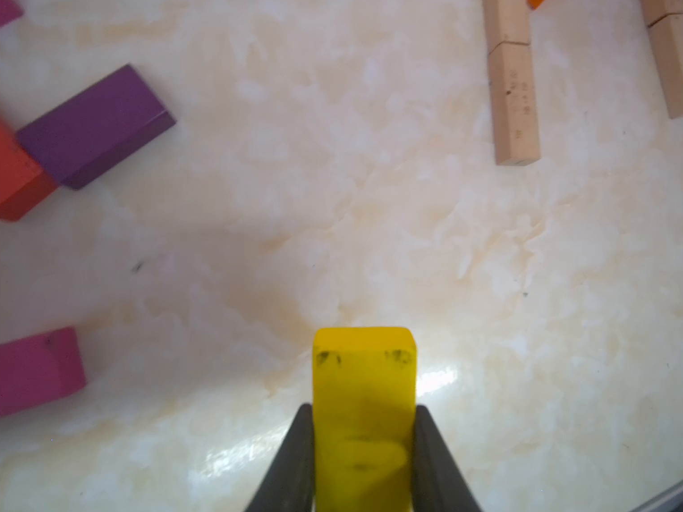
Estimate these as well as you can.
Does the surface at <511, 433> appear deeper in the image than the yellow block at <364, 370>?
yes
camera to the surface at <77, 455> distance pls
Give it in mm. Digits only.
159
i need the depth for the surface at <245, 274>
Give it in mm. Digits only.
175
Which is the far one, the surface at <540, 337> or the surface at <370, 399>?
surface at <540, 337>
